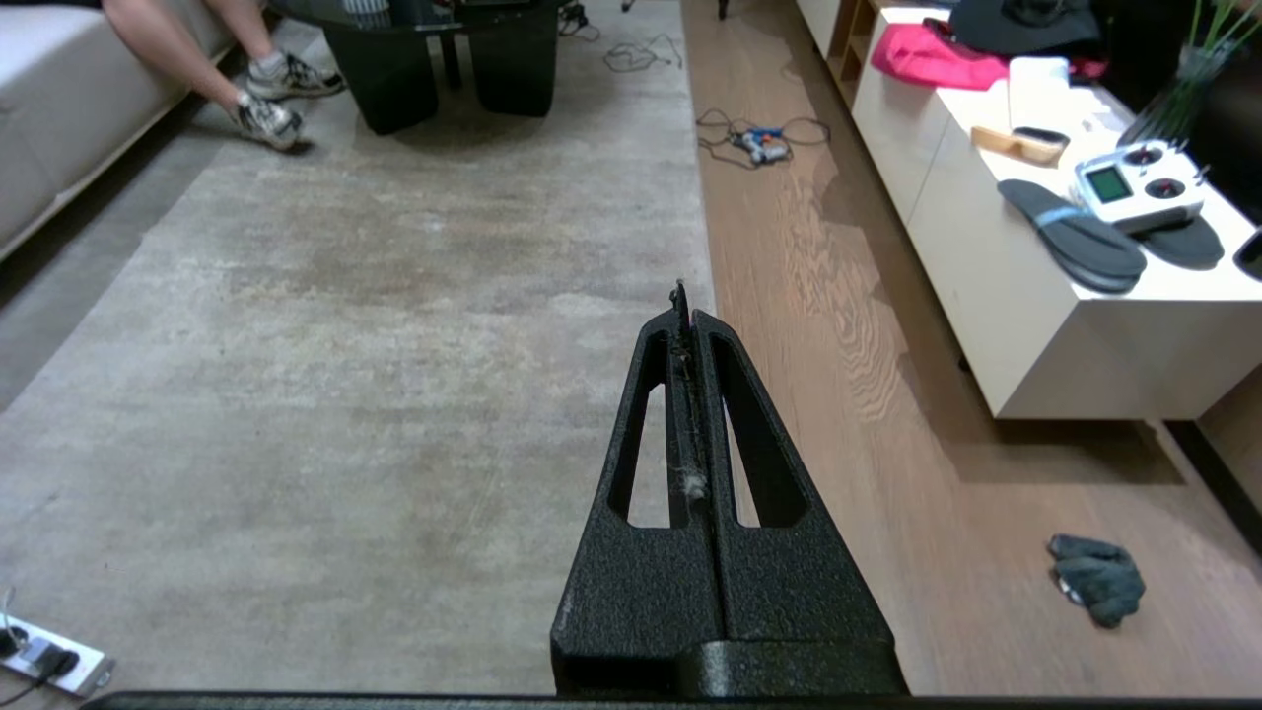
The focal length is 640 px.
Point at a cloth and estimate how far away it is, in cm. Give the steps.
Position in the image: (1098, 577)
Edge pixels: (1071, 600), (1119, 546)
Span in the image = √((1119 − 1071)² + (600 − 546)²) = 72 px
Real span ≈ 11.5 cm
Depth = focal length × real span ÷ span in the image = 640 × 11.5 ÷ 72 = 102.2 cm
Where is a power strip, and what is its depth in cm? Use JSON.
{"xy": [45, 658], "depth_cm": 91.4}
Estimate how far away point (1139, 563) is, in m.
1.078
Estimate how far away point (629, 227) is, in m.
1.666
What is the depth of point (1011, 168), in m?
1.152
